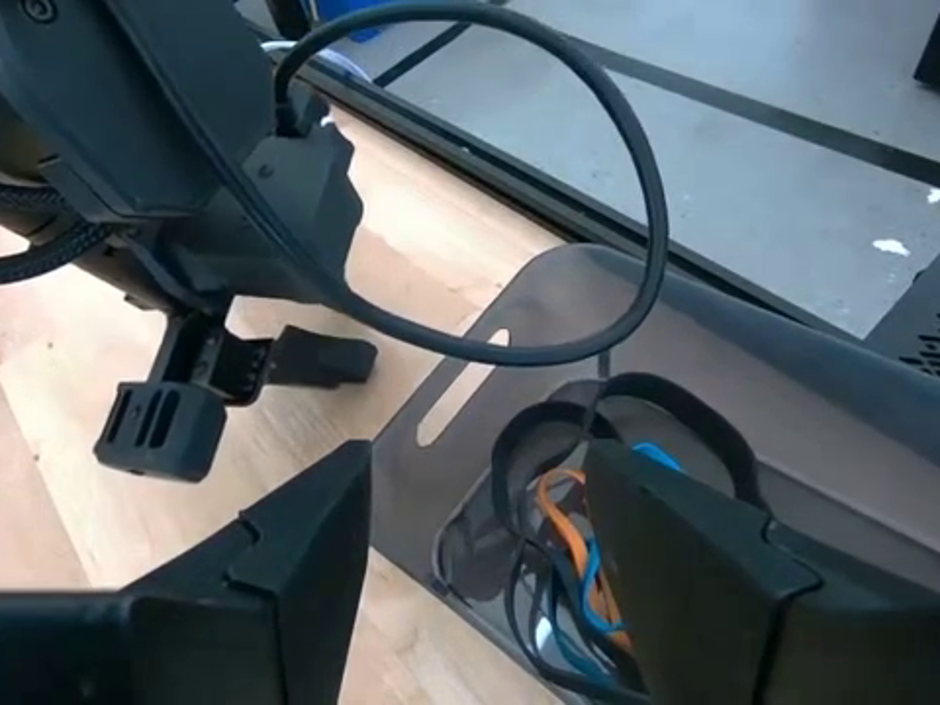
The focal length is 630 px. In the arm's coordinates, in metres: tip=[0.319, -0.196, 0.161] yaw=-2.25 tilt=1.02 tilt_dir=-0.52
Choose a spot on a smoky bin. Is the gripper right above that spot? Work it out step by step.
Smoky bin: at (884, 470)
Where the gripper would land: (549, 639)
Gap right in the image ≈ 0.128 m
Gap up in the image ≈ 0.055 m
Image right, in the arm's axes = (cos(yaw), sin(yaw)) = (cos(-2.25), sin(-2.25)) = (-0.628, -0.778)
Image up, in the arm's axes = (-sin(yaw), cos(yaw)) = (0.778, -0.628)
Move = gap right · image right + gap up · image up = 0.128 · (-0.628, -0.778) + 0.055 · (0.778, -0.628) = (-0.038, -0.134) m
Target = tip + move = (0.319, -0.196) + (-0.038, -0.134) = (0.281, -0.330) m
Distance to move = √((-0.038)² + (-0.134)²) = 0.139 m
Lined up (within 0.02 m)? 0.139 ≥ 0.02, so no
